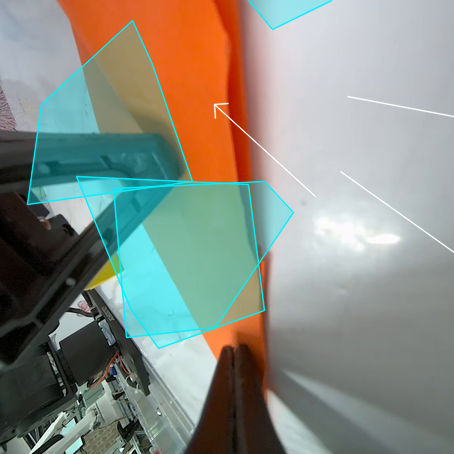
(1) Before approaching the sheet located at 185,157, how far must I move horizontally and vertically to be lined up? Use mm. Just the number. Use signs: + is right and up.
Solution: [-13, 68]
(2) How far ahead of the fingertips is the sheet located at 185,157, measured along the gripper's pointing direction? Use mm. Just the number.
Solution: 12
